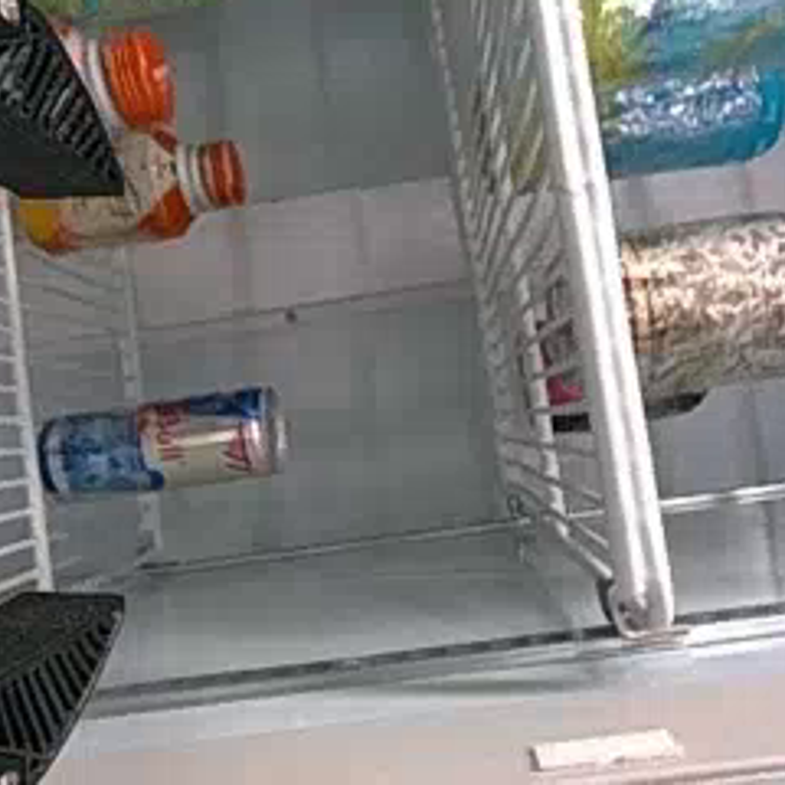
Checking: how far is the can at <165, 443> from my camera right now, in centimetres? 39.0 centimetres.
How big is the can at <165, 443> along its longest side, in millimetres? 134 millimetres.
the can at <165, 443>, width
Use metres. 0.048 metres.
